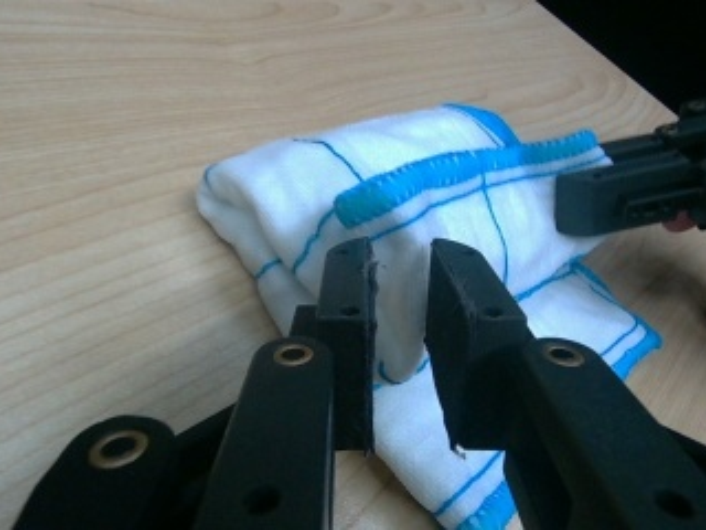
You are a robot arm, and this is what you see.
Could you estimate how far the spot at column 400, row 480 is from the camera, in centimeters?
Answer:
12.8 centimetres
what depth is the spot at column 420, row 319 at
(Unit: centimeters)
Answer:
10.3 centimetres
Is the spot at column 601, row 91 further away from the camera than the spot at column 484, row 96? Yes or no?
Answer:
Yes
